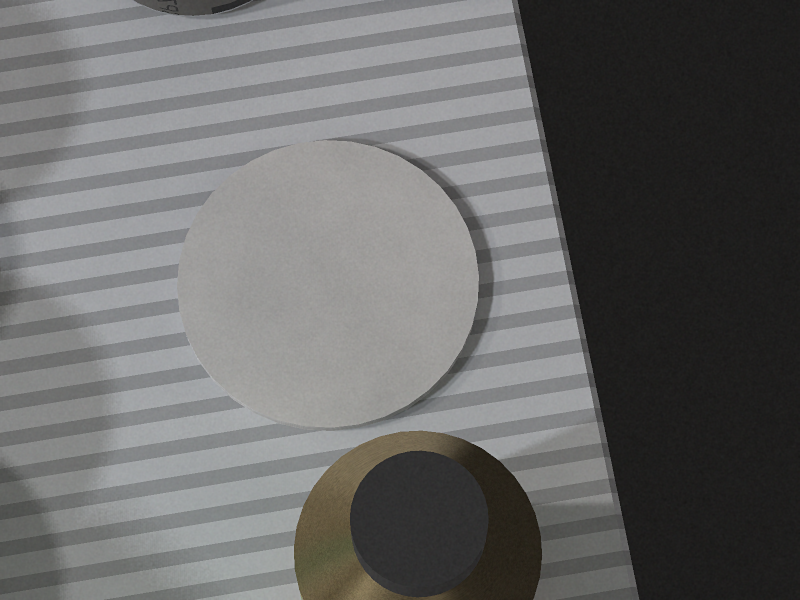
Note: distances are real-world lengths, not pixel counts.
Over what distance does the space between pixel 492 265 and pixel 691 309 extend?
0.83 m

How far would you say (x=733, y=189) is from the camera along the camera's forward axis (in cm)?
144.5

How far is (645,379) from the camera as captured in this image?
140.5 centimetres

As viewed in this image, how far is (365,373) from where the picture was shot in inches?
23.30

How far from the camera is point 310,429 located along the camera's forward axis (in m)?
0.59

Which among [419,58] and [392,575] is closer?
[392,575]

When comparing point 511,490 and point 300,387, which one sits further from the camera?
point 300,387

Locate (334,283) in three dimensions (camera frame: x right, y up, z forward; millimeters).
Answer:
(-19, 5, 600)

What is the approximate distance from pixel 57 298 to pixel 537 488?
0.483ft

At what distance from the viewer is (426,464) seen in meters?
0.46

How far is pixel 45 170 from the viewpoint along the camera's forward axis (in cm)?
61.4

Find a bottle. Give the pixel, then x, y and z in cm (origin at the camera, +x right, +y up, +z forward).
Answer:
(417, 525), at (0.4, -4.9, 45.4)

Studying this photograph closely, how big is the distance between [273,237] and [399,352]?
0.05m

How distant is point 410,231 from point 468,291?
2.4cm

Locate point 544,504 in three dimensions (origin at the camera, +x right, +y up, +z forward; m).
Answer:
(0.040, -0.057, 0.585)

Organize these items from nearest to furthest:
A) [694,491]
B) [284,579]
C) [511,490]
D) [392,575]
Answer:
[392,575], [511,490], [284,579], [694,491]

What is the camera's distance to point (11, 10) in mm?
630

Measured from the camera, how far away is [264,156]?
611 mm
